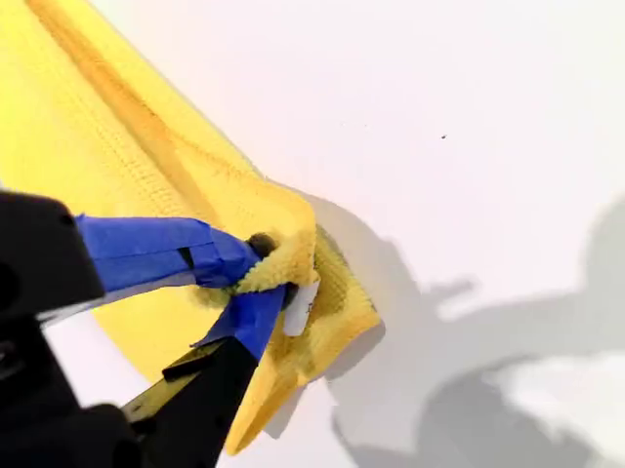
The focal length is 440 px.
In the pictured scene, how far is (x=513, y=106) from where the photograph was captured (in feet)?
0.396

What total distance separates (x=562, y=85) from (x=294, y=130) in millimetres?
82

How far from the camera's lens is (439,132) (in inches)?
5.18

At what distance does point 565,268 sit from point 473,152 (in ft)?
0.138

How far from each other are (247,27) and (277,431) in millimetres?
166

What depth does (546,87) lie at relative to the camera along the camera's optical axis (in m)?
0.116

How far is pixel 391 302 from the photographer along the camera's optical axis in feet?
0.505

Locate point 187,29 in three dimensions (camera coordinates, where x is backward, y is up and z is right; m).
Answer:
(-0.168, 0.077, -0.049)

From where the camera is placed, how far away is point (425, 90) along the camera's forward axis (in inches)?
5.15

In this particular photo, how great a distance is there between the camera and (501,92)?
0.121 m

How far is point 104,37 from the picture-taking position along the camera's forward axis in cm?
18.0

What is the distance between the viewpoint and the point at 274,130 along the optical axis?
0.525 feet

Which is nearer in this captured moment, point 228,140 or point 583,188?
point 583,188

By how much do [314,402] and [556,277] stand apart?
0.346 feet

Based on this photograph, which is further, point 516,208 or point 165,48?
point 165,48

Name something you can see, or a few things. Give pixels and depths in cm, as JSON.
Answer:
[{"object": "small white tag", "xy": [301, 307], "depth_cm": 14.0}]

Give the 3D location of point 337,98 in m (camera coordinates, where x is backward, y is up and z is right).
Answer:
(-0.145, 0.044, 0.007)
